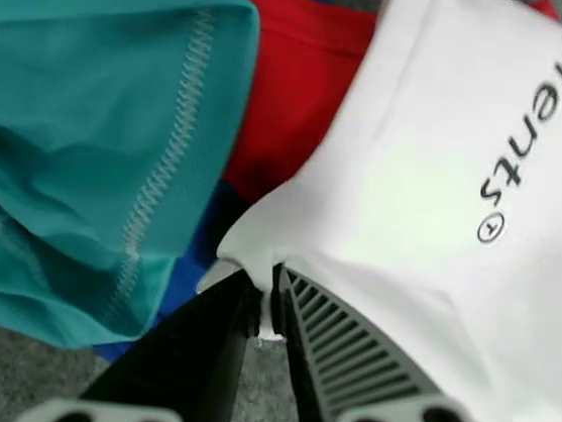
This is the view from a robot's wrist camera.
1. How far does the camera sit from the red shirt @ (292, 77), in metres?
0.121 m
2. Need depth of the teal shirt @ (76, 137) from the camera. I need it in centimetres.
12.7 cm
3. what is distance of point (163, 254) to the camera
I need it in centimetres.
12.9 cm
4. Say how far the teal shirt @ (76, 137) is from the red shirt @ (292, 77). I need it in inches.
2.4 in
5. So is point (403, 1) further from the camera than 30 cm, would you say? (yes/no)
no
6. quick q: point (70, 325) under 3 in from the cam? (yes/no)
no
